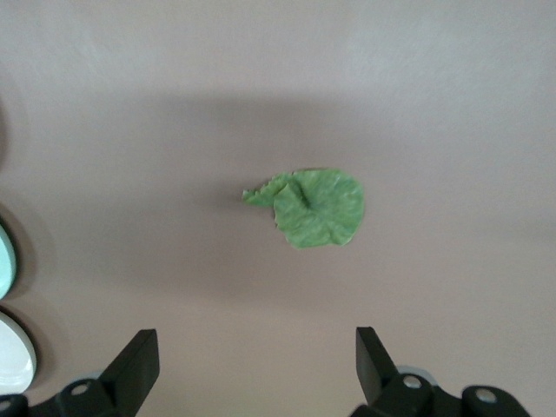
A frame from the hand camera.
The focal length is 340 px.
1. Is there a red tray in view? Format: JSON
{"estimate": false}
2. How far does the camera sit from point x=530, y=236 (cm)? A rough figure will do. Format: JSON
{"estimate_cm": 38}
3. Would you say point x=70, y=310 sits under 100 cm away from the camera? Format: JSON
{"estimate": true}
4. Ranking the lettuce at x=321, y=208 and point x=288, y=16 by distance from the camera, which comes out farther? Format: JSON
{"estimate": "lettuce at x=321, y=208"}
